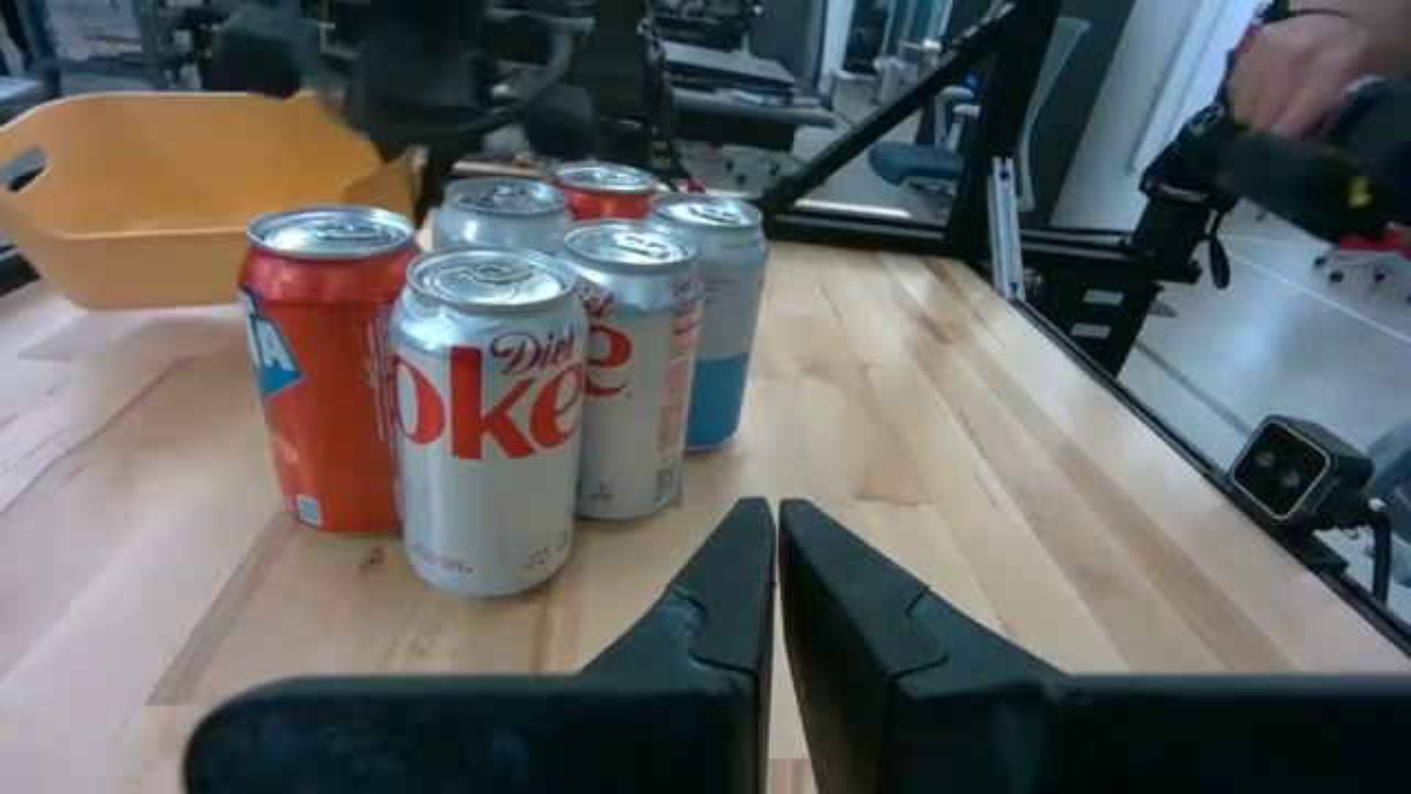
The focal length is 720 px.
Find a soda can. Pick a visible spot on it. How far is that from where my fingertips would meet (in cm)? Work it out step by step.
Where the fingertips would meet: pixel (777, 529), depth ~ 11.0 cm
Soda can: pixel (488, 320), depth ~ 21.4 cm
Forward = object depth - fingertip depth = 21.4 - 11.0 = 10.4 cm
Right of the fingertips ~ -7.7 cm
Down from the fingertips ~ -4.4 cm
Straight-line distance = sqrt(forward**2 + right**2 + down**2) = sqrt(10.4**2 + (-7.7)**2 + (-4.4)**2) = 13.7 cm
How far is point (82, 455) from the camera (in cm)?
31.0
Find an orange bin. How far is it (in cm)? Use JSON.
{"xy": [168, 164], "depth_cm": 43.8}
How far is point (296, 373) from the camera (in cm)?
24.3
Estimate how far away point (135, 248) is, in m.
0.352
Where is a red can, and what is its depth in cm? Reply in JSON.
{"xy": [609, 188], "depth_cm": 34.7}
